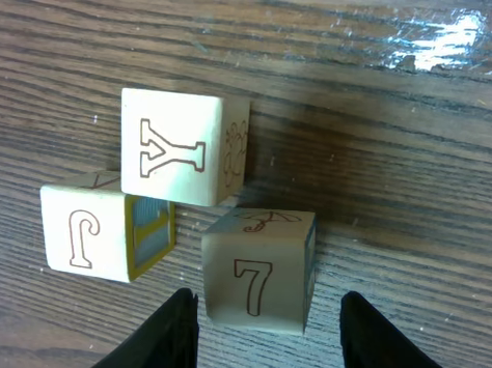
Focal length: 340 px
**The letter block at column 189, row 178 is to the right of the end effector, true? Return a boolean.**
False

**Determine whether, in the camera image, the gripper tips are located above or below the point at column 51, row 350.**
Above

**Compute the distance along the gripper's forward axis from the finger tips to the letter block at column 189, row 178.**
0.014 metres

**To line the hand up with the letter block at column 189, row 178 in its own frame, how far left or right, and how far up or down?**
0.024 metres to the left; 0.034 metres up

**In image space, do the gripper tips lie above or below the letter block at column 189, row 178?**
Below

